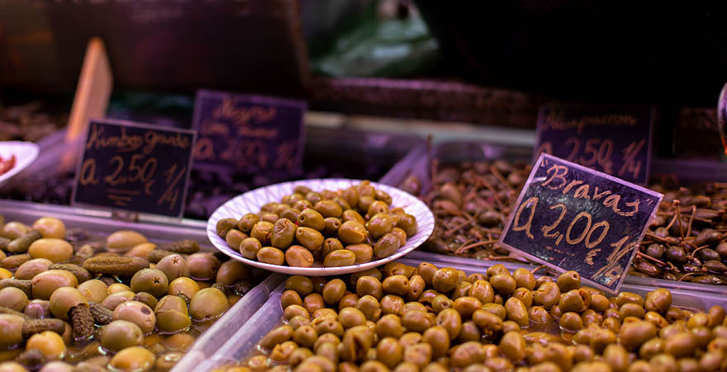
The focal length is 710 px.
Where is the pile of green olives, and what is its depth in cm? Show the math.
Position in the image: (322, 228)
Endpoints: (220, 235), (415, 220)
Size in pixels = sqrt((415 - 220)^2 + (235 - 220)^2) = 196 px
Actual size: about 16.0 cm
Distance from the camera = focal length * actual size / size in pixels = 710 * 16.0 / 196 = 58.0 cm
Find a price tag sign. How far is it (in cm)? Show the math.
Position in the image: (579, 221)
Endpoints: (515, 208), (642, 234)
Size in pixels = sqrt((642 - 515)^2 + (234 - 208)^2) = 130 px
Actual size: about 10.5 cm
Distance from the camera = focal length * actual size / size in pixels = 710 * 10.5 / 130 = 57.3 cm
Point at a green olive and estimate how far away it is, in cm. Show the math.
Position in the image: (51, 283)
Endpoints: (32, 289), (74, 275)
Size in pixels = sqrt((74 - 32)^2 + (289 - 275)^2) = 44 px
Actual size: about 3.5 cm
Distance from the camera = focal length * actual size / size in pixels = 710 * 3.5 / 44 = 56.5 cm
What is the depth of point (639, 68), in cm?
64.6
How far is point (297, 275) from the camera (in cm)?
56.9
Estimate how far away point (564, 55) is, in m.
0.667
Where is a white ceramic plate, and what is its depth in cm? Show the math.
Position in the image: (318, 185)
Endpoints: (207, 221), (434, 223)
Size in pixels = sqrt((434 - 207)^2 + (223 - 221)^2) = 227 px
Actual size: about 21.0 cm
Distance from the camera = focal length * actual size / size in pixels = 710 * 21.0 / 227 = 65.7 cm
